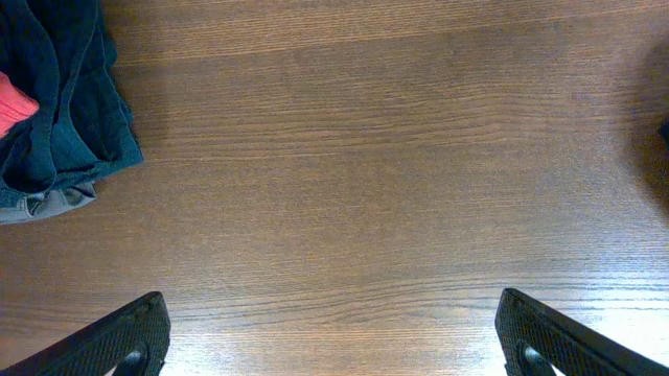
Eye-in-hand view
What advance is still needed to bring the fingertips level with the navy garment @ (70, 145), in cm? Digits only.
20.3
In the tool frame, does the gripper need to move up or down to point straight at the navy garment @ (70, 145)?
down
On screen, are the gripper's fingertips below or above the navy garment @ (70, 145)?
below
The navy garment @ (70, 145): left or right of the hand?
left
